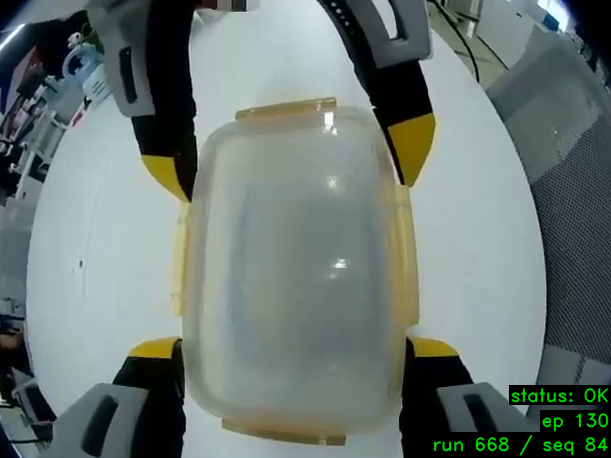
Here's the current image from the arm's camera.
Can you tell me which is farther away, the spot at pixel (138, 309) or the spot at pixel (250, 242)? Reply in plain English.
Checking the spot at pixel (138, 309) against the spot at pixel (250, 242), the farther from the camera turns out to be the spot at pixel (138, 309).

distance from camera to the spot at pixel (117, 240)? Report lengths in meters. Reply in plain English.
In this image, the depth of the spot at pixel (117, 240) is roughly 0.209 meters.

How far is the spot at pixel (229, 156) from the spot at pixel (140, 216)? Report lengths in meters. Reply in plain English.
The Euclidean distance from the spot at pixel (229, 156) to the spot at pixel (140, 216) measures 0.153 meters.

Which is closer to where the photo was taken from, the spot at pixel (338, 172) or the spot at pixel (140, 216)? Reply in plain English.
Looking at the spot at pixel (338, 172) and the spot at pixel (140, 216), what sits nearer the lens is the spot at pixel (338, 172).

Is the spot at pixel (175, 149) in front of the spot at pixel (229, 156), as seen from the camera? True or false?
true

